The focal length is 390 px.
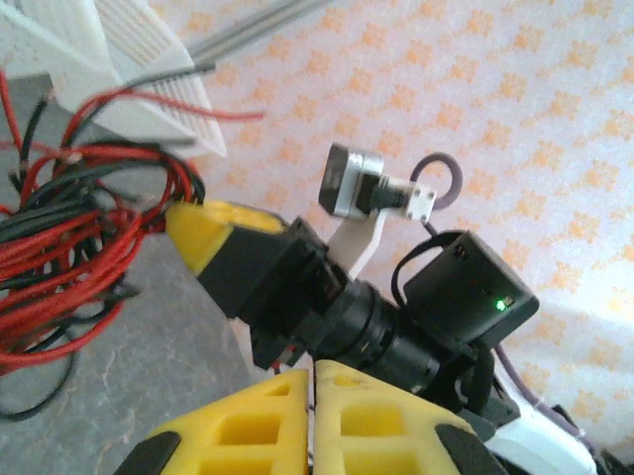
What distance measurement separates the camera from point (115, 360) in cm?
41.5

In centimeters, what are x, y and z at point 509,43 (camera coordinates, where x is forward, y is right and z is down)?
(72.9, 37.3, -36.9)

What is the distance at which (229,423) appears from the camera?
0.226ft

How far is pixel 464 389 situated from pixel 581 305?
0.555m

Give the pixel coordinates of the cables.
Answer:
[80,248]

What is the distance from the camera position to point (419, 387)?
0.265m

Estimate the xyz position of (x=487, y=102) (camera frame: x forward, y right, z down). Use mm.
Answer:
(731, 332, -257)

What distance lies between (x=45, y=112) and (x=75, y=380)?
1.063 feet

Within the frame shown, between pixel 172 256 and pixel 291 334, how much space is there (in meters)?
0.464

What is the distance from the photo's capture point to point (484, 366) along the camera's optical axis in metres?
0.266

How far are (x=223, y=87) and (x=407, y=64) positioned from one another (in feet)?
1.254

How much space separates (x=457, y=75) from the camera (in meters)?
0.743

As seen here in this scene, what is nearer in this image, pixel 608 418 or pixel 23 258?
pixel 23 258

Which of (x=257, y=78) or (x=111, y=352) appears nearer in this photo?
(x=111, y=352)

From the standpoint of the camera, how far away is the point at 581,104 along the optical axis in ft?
2.301

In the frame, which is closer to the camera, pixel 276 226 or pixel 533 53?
pixel 276 226

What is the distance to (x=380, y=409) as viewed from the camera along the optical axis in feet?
0.233

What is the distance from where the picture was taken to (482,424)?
270mm
